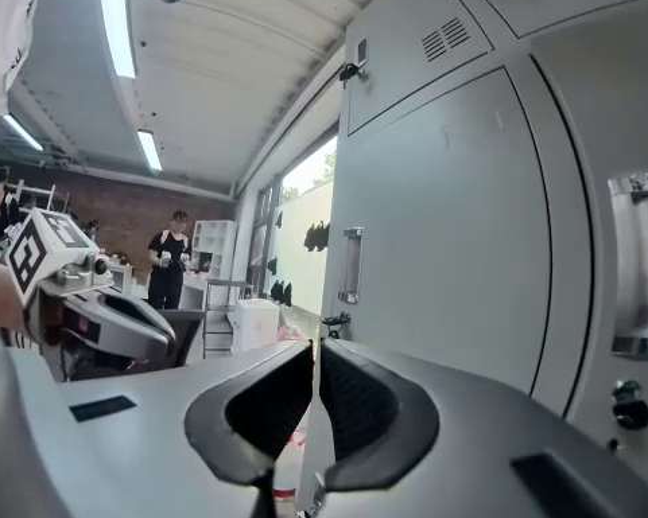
pixel (171, 80) distance from viewpoint = 1.3 metres.
distance pixel (171, 80) to pixel (178, 190) = 2.5 metres.
farther object (pixel (329, 163) | pixel (178, 190)) = Pixel (178, 190).
measured depth of pixel (136, 206) = 3.1 metres.
nearer to lens (pixel (283, 178) / pixel (303, 101)) = Pixel (303, 101).
